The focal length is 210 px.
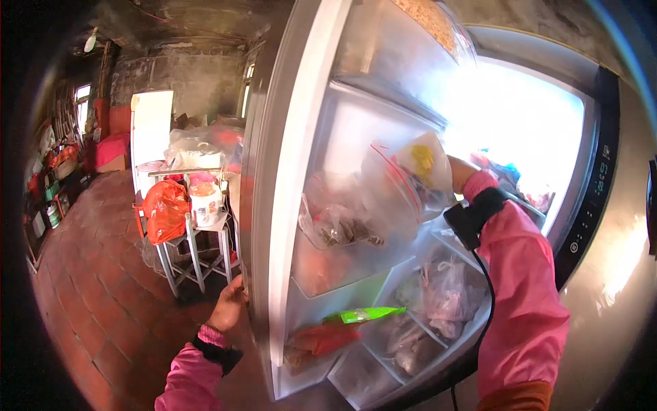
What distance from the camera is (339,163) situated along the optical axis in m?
0.323

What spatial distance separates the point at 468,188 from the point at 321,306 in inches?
16.41

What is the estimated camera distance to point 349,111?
273mm

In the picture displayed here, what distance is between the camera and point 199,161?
1.535 meters

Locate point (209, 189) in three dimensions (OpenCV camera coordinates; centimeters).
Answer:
(-92.8, -12.5, 123.1)

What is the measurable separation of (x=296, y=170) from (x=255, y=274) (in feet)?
0.579

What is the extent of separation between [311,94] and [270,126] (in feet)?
0.178

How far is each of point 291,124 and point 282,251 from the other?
0.506ft

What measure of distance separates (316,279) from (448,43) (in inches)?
13.69

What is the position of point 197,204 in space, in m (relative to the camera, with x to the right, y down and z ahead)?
(-1.009, -0.025, 1.199)

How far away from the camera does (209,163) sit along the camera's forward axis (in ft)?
5.046

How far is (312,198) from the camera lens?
279mm

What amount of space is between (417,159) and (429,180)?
35 mm

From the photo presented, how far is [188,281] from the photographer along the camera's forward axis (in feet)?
6.748

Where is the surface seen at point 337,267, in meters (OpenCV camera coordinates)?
(-0.008, 0.077, 0.264)

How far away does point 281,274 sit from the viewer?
0.271 meters

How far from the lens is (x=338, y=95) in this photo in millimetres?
242

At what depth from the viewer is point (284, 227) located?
0.796ft
